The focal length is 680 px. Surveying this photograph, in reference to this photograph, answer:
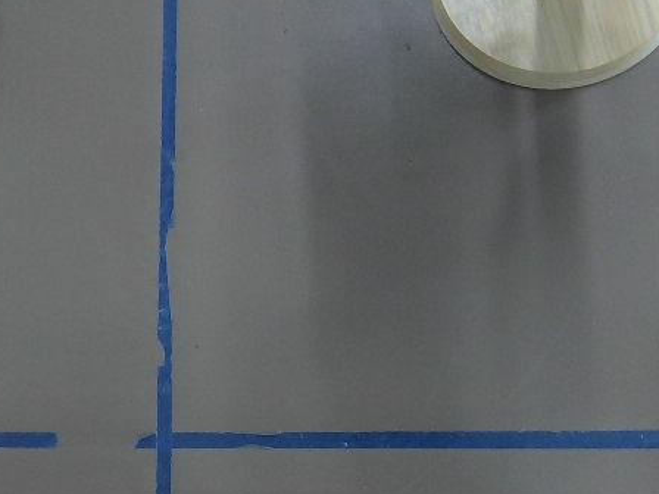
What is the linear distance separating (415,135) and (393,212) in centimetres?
4.8

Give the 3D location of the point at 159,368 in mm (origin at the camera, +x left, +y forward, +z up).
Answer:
(106, 421, -76)

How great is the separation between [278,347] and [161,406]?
83mm

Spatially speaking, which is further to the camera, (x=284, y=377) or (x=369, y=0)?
(x=369, y=0)

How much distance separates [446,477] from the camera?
1.241 feet

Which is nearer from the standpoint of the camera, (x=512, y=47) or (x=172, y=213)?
(x=512, y=47)

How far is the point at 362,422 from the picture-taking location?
0.39 metres

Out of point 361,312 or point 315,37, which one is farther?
point 315,37

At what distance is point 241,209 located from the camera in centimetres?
42.7

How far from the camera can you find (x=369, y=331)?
1.311 feet

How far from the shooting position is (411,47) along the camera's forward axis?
0.42m

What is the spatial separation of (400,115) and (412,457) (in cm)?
20.3

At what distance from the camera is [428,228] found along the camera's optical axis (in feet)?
1.32

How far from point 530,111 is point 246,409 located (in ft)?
0.80

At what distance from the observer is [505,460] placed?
374 millimetres

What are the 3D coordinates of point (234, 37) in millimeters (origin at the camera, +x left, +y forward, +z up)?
(61, 446, 134)

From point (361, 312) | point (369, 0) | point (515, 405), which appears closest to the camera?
point (515, 405)

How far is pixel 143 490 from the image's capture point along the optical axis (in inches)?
16.15

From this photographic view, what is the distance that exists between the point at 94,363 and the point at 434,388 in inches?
8.42

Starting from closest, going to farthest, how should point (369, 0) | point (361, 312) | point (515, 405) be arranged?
point (515, 405) < point (361, 312) < point (369, 0)

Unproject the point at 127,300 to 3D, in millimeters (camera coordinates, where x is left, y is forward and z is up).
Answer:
(128, 432, -34)

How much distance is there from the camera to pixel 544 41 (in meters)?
0.40

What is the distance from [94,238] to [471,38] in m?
0.27
